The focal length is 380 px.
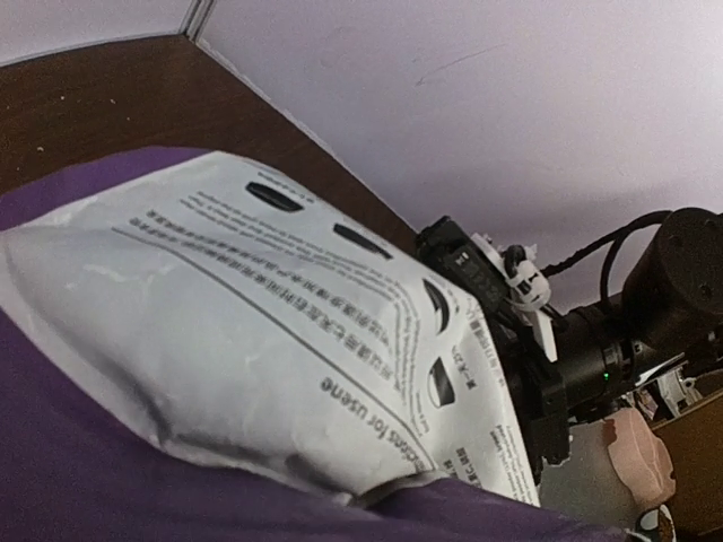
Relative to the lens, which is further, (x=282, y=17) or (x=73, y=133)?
(x=282, y=17)

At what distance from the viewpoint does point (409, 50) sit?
1.500 feet

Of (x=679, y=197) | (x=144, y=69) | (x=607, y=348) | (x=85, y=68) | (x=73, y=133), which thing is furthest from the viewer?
(x=679, y=197)

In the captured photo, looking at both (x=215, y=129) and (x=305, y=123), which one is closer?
(x=215, y=129)

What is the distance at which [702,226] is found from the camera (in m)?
0.131

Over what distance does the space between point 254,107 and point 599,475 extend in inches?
30.09

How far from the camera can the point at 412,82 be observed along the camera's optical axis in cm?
48.1

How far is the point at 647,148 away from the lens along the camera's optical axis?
414mm

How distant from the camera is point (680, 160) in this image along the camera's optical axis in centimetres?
40.2

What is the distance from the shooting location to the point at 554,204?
50.7cm

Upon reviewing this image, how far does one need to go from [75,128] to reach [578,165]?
61.2cm

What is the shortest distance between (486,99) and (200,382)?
20.11 inches

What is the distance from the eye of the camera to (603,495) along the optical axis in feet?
1.521

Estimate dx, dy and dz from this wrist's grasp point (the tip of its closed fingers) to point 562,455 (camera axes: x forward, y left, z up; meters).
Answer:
(0.083, -0.103, -0.042)

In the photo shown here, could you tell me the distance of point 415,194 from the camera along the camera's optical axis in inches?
22.30

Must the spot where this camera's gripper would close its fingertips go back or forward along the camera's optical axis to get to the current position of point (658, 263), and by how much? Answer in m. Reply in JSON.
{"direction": "forward", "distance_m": 0.042}

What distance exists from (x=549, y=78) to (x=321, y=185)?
337 mm

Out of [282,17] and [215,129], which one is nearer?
[215,129]

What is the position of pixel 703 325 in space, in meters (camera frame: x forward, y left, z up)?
(0.126, -0.150, -0.019)

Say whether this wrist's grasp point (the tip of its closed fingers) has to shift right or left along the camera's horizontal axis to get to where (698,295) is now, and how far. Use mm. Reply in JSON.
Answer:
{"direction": "right", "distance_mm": 137}

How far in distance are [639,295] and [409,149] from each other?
432 millimetres

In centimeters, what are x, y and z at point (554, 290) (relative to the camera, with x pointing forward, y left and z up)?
(59.0, -30.7, -1.4)

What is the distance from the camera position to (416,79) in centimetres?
47.7

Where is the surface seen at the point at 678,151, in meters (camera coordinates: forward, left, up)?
(0.398, -0.437, 0.186)

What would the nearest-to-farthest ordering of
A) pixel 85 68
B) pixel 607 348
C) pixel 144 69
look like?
pixel 607 348
pixel 85 68
pixel 144 69

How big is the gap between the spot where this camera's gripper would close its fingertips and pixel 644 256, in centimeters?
15.8

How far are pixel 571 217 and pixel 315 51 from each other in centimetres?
45.4
